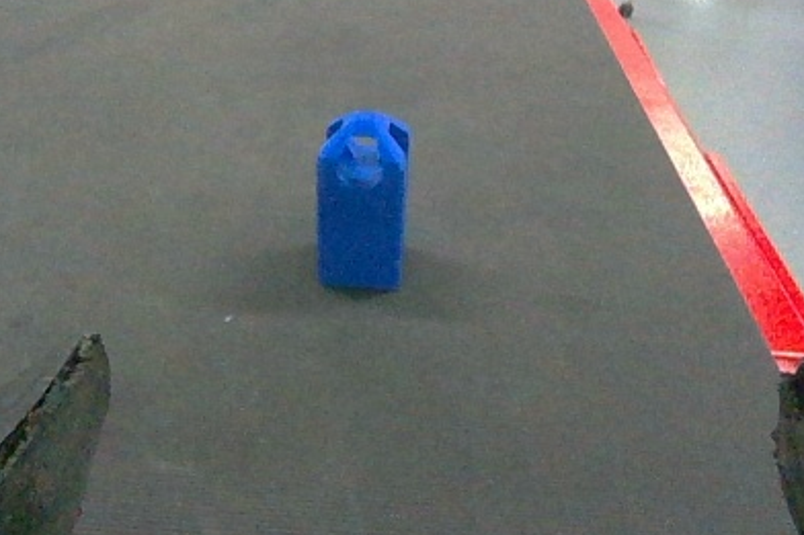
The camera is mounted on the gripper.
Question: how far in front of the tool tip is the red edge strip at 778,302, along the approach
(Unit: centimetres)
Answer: 29.0 cm.

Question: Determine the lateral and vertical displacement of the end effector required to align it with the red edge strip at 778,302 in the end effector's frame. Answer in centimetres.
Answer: Right: 21.4 cm and down: 21.5 cm.

